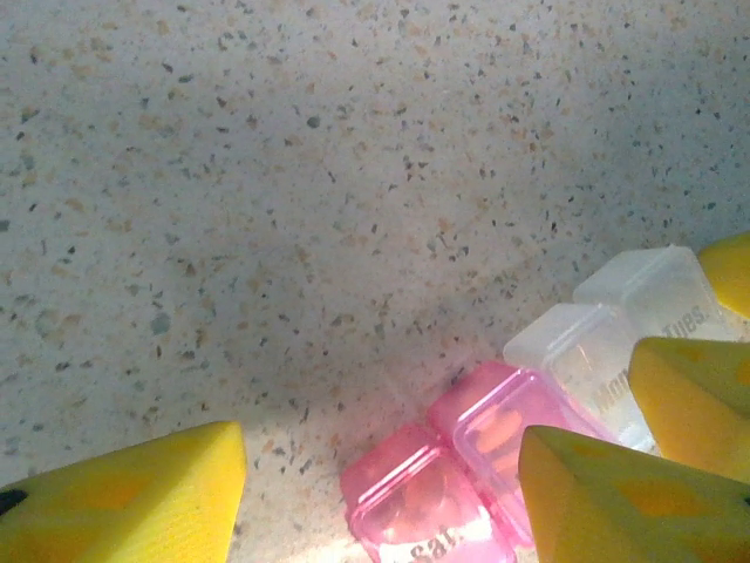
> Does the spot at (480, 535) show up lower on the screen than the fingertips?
yes
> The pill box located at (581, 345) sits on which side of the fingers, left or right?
right
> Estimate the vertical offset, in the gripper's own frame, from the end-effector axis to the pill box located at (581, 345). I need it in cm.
0.6 cm up
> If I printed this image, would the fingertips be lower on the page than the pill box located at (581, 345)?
yes
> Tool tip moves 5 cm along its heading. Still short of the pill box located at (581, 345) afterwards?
no
